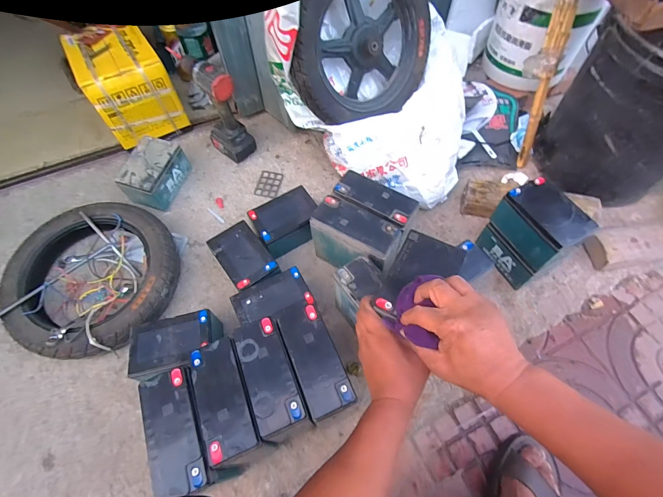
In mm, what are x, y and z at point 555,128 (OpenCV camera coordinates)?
(578, -310, 856)

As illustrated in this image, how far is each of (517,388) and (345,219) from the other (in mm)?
422

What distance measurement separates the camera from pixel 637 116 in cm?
67.1

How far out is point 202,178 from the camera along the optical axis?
36.82 inches

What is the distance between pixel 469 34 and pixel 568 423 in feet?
3.772

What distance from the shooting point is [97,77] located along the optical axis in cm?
81.9

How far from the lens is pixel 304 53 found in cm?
68.0

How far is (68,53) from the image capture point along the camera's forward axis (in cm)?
89.6

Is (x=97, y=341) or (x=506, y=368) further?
(x=97, y=341)

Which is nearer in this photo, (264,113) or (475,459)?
(475,459)

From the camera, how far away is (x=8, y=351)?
72.6 centimetres

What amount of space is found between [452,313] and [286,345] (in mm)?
286

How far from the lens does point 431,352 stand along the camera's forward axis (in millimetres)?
400

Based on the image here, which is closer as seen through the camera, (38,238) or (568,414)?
(568,414)

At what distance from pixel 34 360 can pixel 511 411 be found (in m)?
0.915

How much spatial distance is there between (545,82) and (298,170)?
0.656 meters

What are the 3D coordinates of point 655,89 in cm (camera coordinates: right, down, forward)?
(60.8, -29.8, 62.2)

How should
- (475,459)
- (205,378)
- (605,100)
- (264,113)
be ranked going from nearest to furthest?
(205,378) < (475,459) < (605,100) < (264,113)

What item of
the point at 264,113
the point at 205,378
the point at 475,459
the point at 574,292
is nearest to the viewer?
the point at 205,378

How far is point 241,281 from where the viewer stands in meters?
0.693

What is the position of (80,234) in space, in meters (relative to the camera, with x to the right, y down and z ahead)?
(-0.617, -0.035, 0.827)

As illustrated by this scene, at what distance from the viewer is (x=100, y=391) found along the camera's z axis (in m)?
0.674

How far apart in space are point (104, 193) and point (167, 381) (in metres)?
0.655
